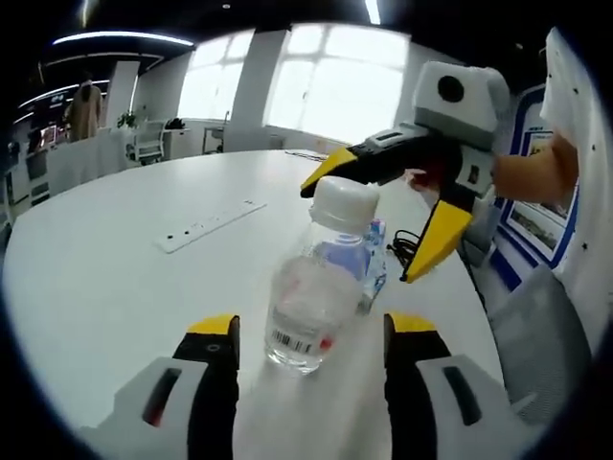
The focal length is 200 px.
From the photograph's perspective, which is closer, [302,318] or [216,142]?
[302,318]

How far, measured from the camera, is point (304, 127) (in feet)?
8.162

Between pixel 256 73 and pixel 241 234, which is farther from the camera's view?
pixel 256 73

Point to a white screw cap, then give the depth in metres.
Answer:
(345, 203), 0.091 metres

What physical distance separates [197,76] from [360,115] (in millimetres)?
3377

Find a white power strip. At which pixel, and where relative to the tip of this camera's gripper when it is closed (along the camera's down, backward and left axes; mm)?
(211, 225), offset (-55, -230, 192)

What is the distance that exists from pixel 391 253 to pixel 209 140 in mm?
3278

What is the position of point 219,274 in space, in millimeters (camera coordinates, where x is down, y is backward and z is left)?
(64, -254, 128)

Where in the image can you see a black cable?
(404, 245)

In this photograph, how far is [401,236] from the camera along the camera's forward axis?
52.5 cm

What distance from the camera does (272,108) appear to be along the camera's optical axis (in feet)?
8.295

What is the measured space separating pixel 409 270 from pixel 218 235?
328 millimetres

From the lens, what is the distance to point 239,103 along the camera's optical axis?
101.88 inches

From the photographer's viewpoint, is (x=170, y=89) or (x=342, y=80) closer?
(x=342, y=80)

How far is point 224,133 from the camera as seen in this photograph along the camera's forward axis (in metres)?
1.391

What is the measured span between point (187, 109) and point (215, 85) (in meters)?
0.906

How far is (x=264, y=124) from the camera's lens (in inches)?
103.18

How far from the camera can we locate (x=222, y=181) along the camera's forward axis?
1.928 feet

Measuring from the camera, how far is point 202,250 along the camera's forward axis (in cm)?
28.6

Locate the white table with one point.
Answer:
[115,278]

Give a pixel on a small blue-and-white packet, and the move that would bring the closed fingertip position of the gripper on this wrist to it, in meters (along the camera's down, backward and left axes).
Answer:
[375, 257], offset (0.007, -0.255, -0.127)

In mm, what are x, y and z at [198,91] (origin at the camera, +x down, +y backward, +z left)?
(-2676, -2811, 2224)
